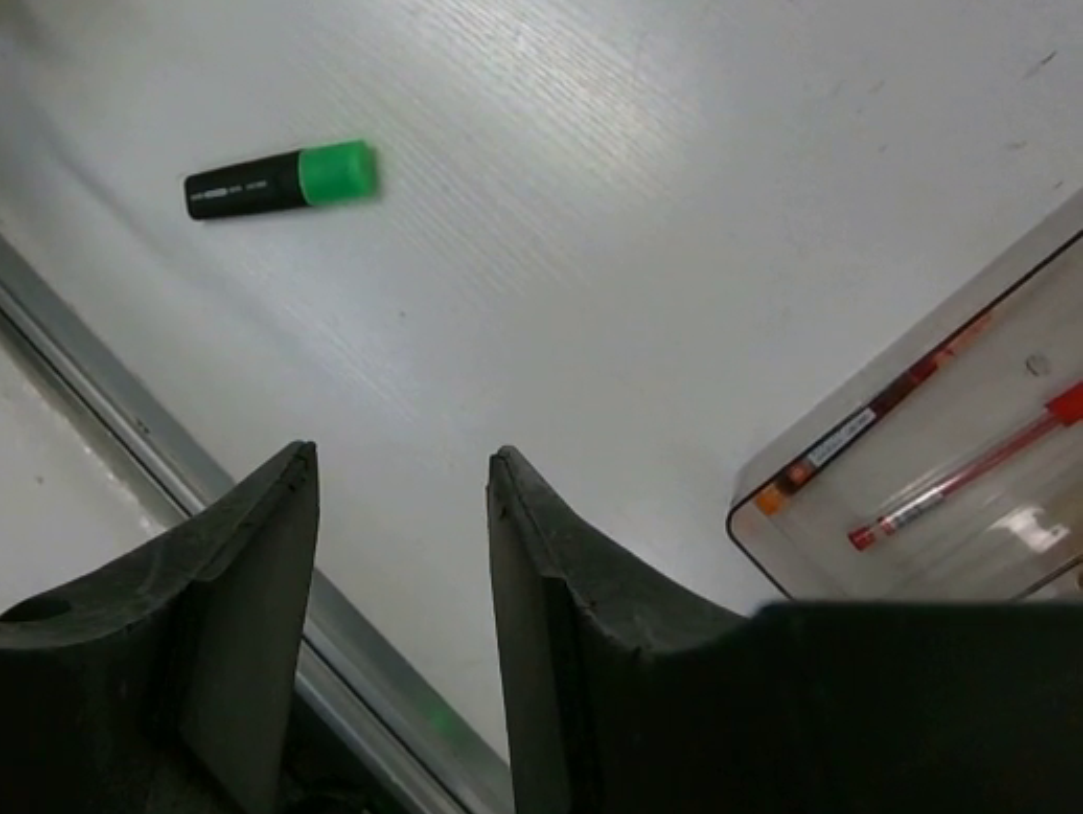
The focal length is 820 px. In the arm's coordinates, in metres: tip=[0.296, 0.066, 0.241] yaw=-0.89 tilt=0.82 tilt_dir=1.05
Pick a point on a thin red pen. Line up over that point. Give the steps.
Thin red pen: at (912, 509)
Where the gripper would land: (612, 343)
Offset right in the image ≈ 0.119 m
Offset up in the image ≈ -0.059 m
Image right, in the arm's axes = (cos(yaw), sin(yaw)) = (cos(-0.89), sin(-0.89)) = (0.629, -0.777)
Image up, in the arm's axes = (-sin(yaw), cos(yaw)) = (0.777, 0.629)
Move = offset right × image right + offset up × image up = 0.119 × (0.629, -0.777) + (-0.059) × (0.777, 0.629) = (0.029, -0.130) m
New position = tip + move = (0.296, 0.066) + (0.029, -0.130) = (0.325, -0.064) m
Length of the move = √(0.029² + (-0.130)²) = 0.133 m
Already lined up (within 0.02 m)? 0.133 ≥ 0.02, so no
